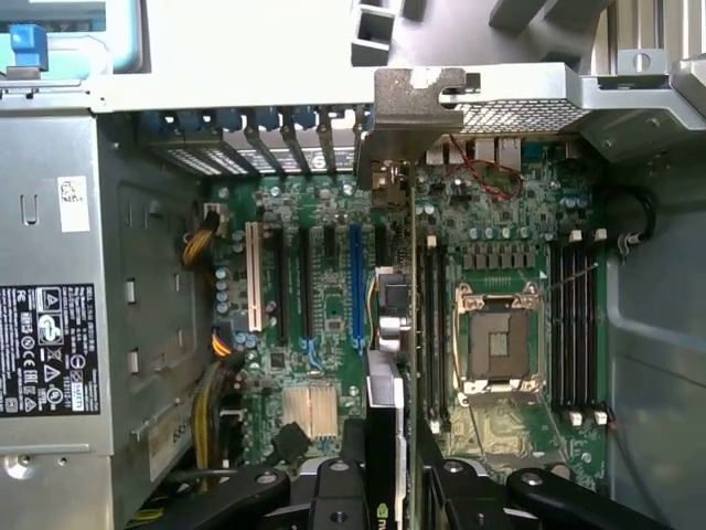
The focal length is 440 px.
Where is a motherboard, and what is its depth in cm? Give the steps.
Position in the image: (509, 284)
Edges: (215, 313), (605, 313)
Apparent size = 605 − 215 = 390 px
True size ≈ 32.0 cm
Depth = focal length × true size ÷ apparent size = 440 × 32.0 ÷ 390 = 36.1 cm
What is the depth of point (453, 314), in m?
0.36
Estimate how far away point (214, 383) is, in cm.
27.7
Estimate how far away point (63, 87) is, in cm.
20.2
